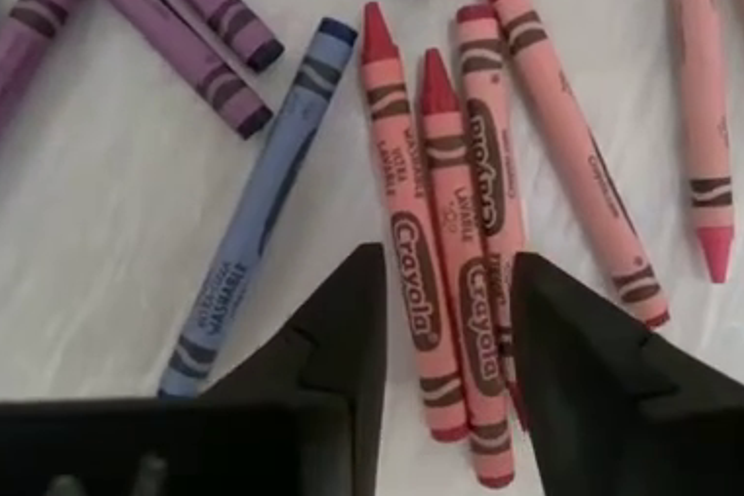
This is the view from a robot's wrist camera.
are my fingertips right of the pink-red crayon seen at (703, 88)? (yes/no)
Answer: no
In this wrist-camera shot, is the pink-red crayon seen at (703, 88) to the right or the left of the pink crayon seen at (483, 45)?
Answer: right
